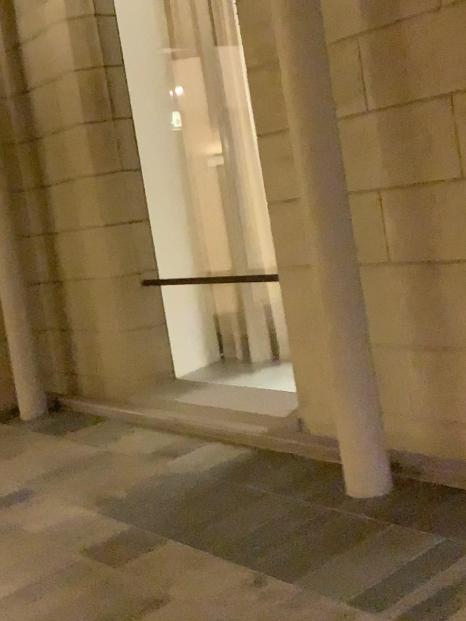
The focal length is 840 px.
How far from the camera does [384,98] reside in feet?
13.3

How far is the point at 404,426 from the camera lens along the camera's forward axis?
4386mm

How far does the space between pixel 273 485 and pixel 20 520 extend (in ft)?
4.17

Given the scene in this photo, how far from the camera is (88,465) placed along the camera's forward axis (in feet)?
16.3

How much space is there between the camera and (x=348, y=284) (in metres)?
3.73

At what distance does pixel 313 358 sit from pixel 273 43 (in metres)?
1.76

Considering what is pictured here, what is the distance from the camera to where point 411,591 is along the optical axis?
9.79ft

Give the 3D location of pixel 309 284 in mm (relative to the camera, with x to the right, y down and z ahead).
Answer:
(419, -148, 4634)

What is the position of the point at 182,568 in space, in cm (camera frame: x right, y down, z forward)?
(-20, 102, 345)

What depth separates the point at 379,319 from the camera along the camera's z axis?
174 inches

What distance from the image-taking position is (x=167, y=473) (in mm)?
4629

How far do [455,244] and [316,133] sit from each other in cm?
86

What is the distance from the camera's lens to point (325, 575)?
321 centimetres

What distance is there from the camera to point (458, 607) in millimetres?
2831

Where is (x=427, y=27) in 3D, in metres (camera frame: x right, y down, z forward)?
(0.90, -1.30, 3.79)
